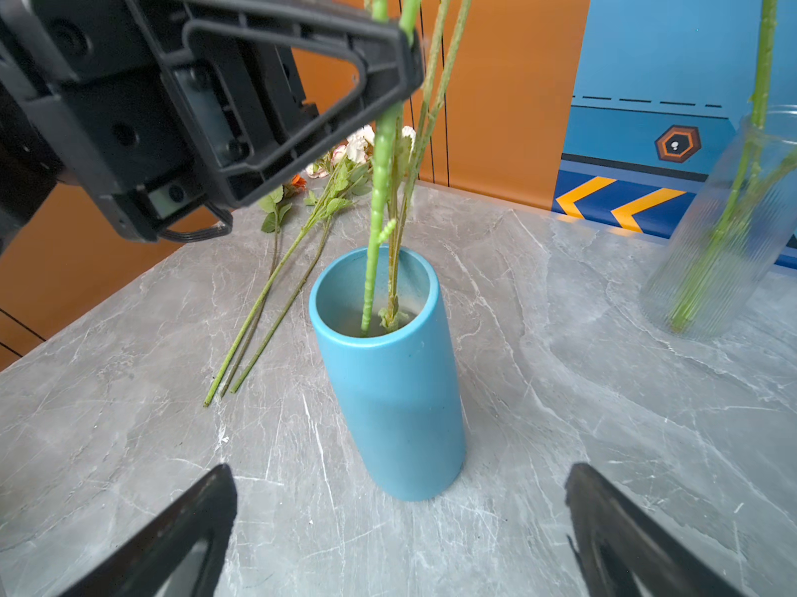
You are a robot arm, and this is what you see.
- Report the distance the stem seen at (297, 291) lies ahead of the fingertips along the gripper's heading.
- approx. 0.395m
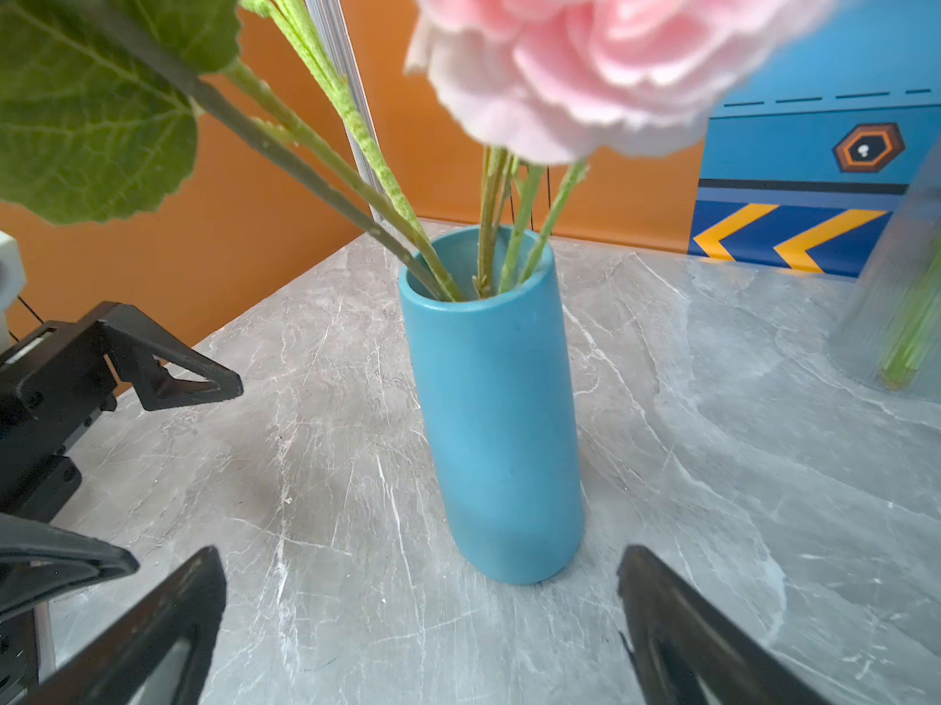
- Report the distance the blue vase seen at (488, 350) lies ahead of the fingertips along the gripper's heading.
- approx. 0.085m
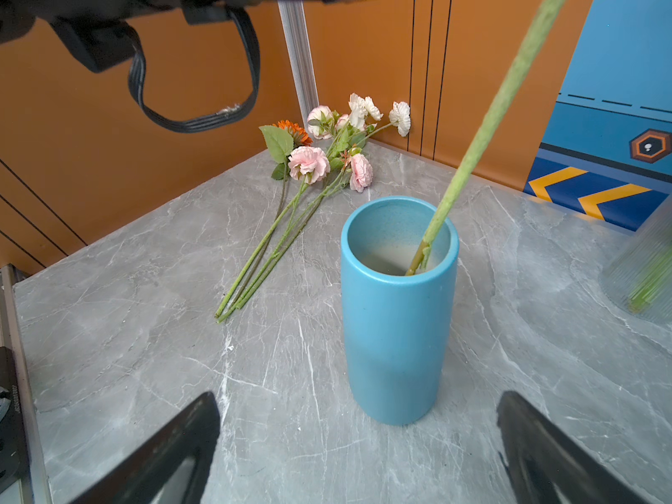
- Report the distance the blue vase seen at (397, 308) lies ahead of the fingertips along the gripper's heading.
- approx. 0.066m
